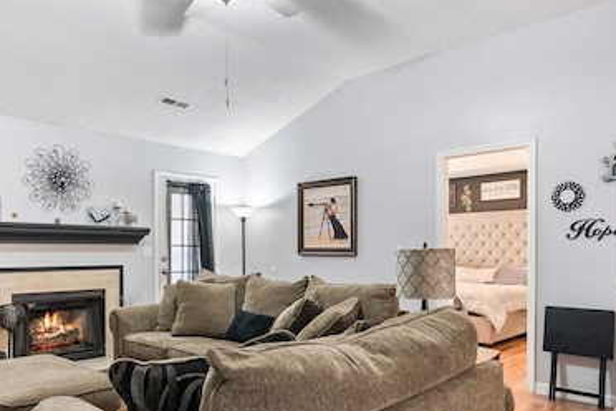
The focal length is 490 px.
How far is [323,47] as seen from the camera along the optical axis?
4469 mm

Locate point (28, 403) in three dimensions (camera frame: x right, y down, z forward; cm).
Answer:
(-134, 95, 223)

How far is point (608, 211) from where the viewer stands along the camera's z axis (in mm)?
3665

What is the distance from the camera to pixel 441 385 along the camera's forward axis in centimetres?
139

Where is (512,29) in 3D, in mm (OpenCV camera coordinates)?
(1618, -1378, 4165)

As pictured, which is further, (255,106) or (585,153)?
(255,106)

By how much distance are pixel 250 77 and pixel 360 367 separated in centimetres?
409

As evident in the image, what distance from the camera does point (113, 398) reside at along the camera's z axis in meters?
2.54

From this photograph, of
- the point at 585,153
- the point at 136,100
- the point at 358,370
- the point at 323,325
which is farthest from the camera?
the point at 136,100

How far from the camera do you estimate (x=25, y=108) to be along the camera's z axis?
14.5ft

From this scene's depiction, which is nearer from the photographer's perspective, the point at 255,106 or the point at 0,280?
the point at 0,280

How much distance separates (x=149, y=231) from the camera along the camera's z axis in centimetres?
537

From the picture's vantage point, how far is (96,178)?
16.6ft

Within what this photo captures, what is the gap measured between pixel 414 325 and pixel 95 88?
3953 millimetres

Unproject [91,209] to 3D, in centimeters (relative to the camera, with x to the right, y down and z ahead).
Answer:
(-219, 6, 495)

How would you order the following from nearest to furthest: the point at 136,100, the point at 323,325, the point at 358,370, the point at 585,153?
the point at 358,370
the point at 323,325
the point at 585,153
the point at 136,100

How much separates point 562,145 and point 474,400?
3.02 m

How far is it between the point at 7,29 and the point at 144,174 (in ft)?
6.95

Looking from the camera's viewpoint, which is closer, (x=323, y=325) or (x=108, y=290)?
(x=323, y=325)

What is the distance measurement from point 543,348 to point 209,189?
4.03 meters

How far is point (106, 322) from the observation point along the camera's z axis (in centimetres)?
488

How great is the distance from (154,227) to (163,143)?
0.96m

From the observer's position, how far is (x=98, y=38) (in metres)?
3.88
